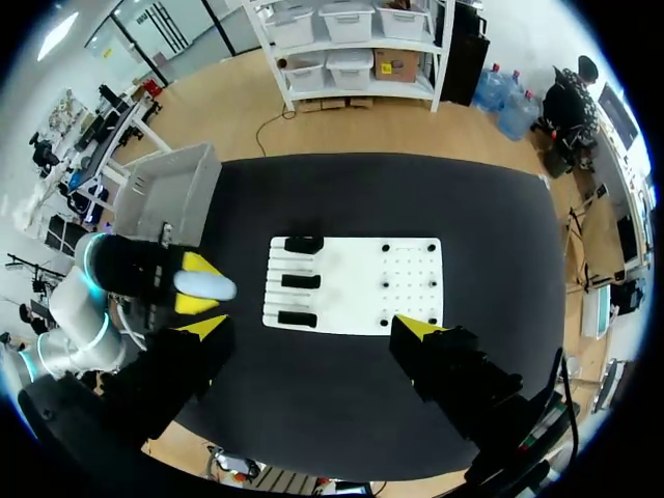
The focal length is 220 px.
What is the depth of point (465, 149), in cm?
118.3
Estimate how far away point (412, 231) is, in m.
0.355
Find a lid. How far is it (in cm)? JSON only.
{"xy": [349, 57], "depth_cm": 111.3}
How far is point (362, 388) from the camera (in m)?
0.292
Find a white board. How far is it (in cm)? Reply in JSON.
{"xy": [371, 284], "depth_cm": 33.5}
